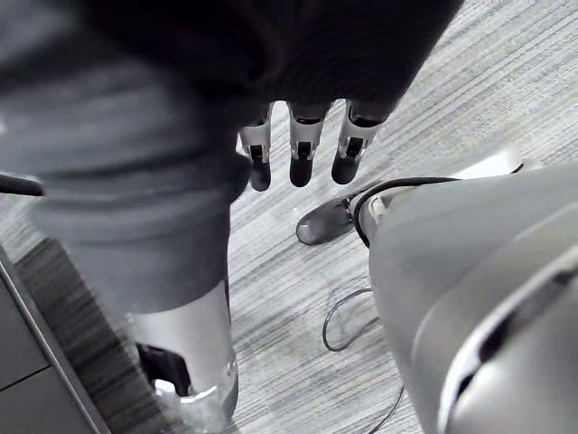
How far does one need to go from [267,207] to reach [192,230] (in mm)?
492

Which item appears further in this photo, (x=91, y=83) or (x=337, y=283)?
(x=337, y=283)

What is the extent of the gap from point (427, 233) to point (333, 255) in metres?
0.42

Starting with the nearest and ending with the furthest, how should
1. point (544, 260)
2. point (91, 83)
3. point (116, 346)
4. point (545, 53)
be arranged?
point (91, 83) < point (544, 260) < point (545, 53) < point (116, 346)

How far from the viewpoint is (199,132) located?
0.05m

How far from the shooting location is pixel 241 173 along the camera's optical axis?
0.217 feet

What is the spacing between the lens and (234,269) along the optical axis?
0.57 meters

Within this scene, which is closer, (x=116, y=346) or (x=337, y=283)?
(x=337, y=283)

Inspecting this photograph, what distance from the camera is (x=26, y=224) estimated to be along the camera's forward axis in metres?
0.65

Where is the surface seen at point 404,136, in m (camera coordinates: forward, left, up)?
(0.479, -0.218, 0.159)

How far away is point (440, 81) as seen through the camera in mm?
460

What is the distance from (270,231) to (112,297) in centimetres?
48.7

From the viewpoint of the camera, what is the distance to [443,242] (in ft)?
0.32

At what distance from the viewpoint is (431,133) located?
468 mm

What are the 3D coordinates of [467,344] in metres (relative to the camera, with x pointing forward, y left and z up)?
(0.067, -0.046, -0.029)

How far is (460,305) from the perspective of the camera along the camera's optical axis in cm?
7.4

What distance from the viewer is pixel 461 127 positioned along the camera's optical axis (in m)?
0.46

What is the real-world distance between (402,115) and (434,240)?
0.45 m

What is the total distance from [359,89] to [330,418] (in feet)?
2.09

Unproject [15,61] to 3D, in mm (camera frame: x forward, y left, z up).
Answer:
(38, 38, 24)

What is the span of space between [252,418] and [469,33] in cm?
83.4

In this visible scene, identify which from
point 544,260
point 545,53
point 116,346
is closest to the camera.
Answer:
point 544,260

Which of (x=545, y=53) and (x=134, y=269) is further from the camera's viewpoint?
(x=545, y=53)
